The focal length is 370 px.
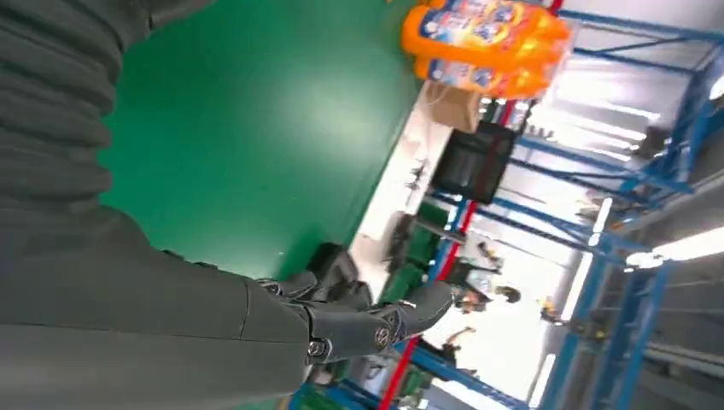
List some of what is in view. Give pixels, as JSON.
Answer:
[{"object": "standing bottles", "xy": [482, 43]}]

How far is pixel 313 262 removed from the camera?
0.727 metres
